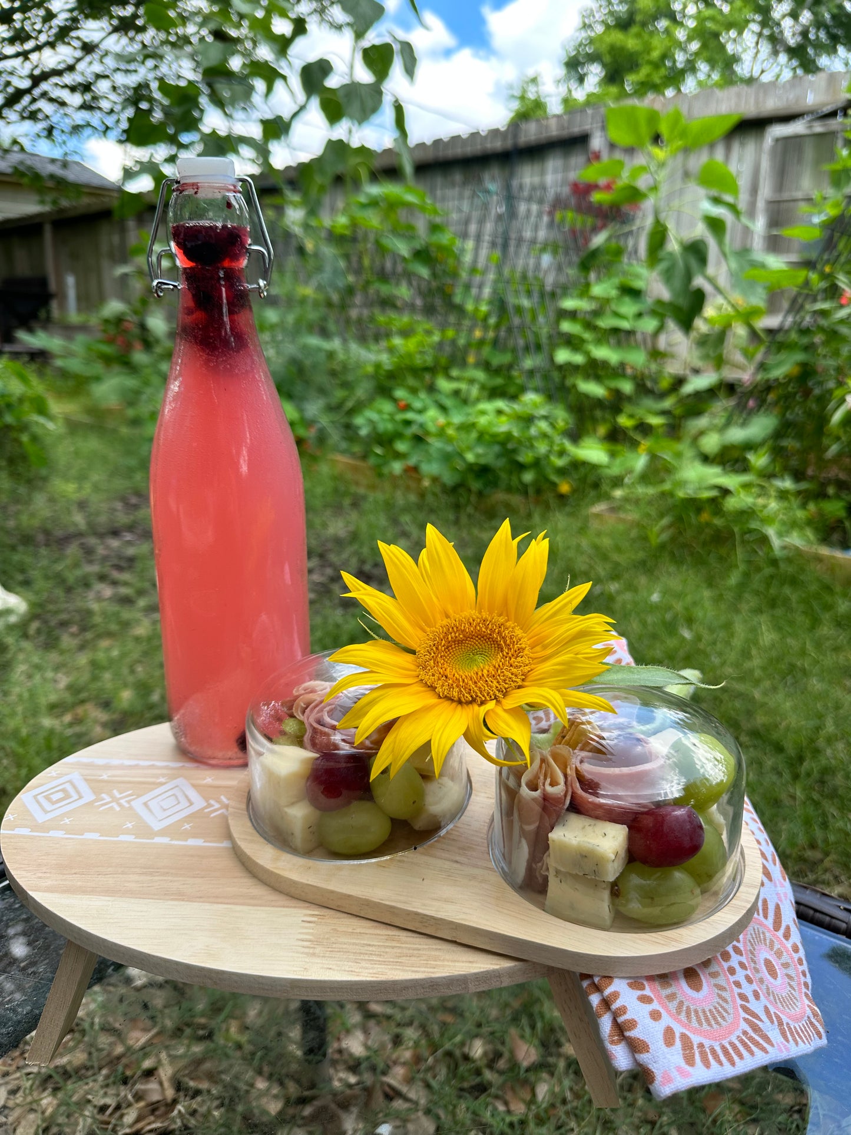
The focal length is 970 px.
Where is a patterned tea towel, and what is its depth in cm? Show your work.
Pixel: (715, 996)
Opposite edges: (661, 1099), (776, 854)
Size in pixels = √((776 - 661)² + (1099 - 854)²) = 271 px
Physical size ≈ 11.2 cm
Depth = focal length · physical size / size in pixels = 970 · 11.2 / 271 = 40.1 cm
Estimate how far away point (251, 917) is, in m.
0.414
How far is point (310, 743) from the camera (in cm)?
43.8
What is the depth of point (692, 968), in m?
0.410
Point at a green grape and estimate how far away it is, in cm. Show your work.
Pixel: (656, 893)
Opposite edges: (612, 889), (699, 899)
Size in pixels = √((699 - 612)² + (899 - 889)²) = 88 px
Physical size ≈ 3.6 cm
Depth = focal length · physical size / size in pixels = 970 · 3.6 / 88 = 39.7 cm
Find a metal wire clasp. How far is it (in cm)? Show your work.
Pixel: (175, 285)
Opposite edges: (148, 247), (271, 242)
Size in pixels = √((271 - 148)² + (247 - 242)²) = 123 px
Physical size ≈ 6.4 cm
Depth = focal length · physical size / size in pixels = 970 · 6.4 / 123 = 50.5 cm
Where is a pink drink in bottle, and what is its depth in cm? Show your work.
Pixel: (224, 485)
Opposite edges: (210, 162), (232, 761)
Size in pixels = √((232 - 210)² + (761 - 162)²) = 599 px
Physical size ≈ 29.8 cm
Depth = focal length · physical size / size in pixels = 970 · 29.8 / 599 = 48.3 cm
